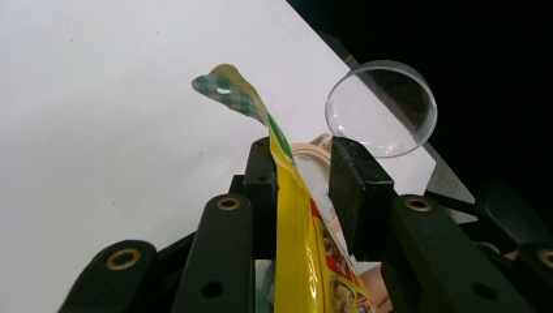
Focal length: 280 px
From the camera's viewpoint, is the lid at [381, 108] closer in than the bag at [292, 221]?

No

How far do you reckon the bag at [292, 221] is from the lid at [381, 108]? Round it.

7 inches

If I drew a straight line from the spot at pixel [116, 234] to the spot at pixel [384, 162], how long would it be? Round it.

14 inches

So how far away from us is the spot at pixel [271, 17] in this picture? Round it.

16 inches

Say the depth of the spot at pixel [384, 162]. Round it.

16 inches

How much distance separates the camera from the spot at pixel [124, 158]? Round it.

10 inches

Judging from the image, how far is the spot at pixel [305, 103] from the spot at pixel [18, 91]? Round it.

12 inches

